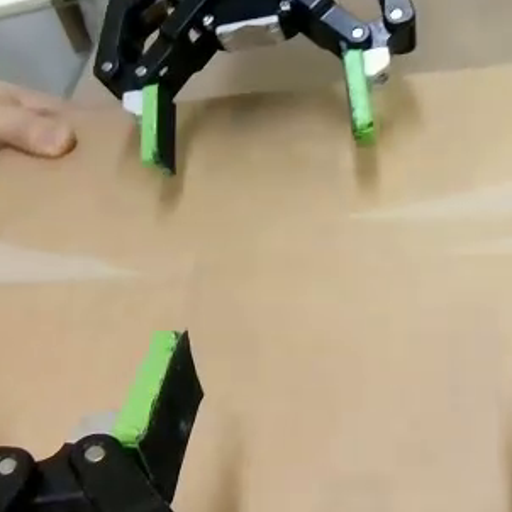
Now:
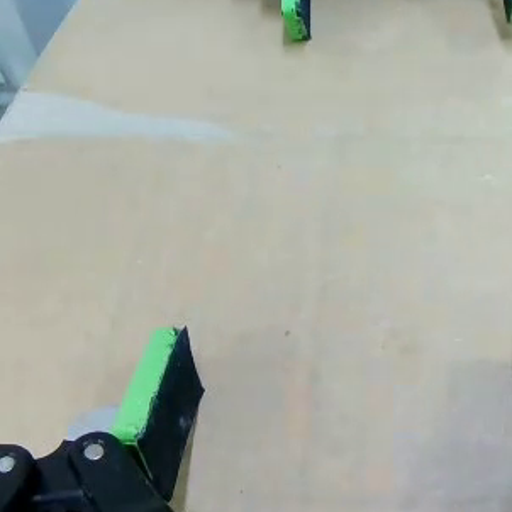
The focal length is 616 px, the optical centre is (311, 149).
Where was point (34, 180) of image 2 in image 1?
out of view
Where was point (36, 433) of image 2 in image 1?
out of view
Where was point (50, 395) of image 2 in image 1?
out of view
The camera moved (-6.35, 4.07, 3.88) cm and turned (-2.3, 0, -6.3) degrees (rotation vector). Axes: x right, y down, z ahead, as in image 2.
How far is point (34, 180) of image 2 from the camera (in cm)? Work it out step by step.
In image 1: out of view, so can't triangulate
Depth ≈ 20.7 cm
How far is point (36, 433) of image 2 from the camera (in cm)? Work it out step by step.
In image 1: out of view, so can't triangulate
Depth ≈ 14.2 cm
